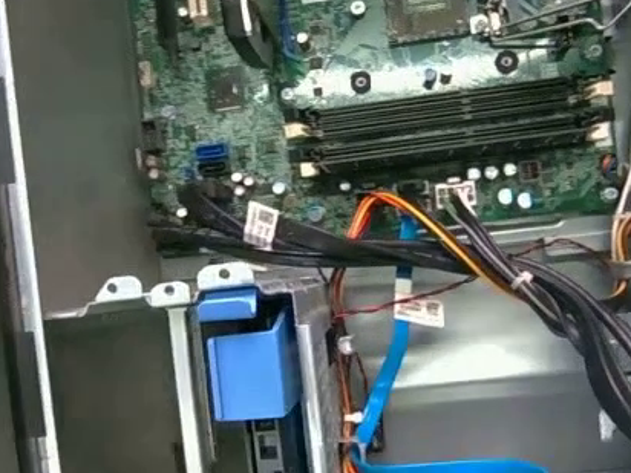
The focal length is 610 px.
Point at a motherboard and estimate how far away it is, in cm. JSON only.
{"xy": [336, 52], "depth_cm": 31.9}
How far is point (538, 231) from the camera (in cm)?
31.4
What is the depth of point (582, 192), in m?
0.307
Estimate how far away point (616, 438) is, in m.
0.269
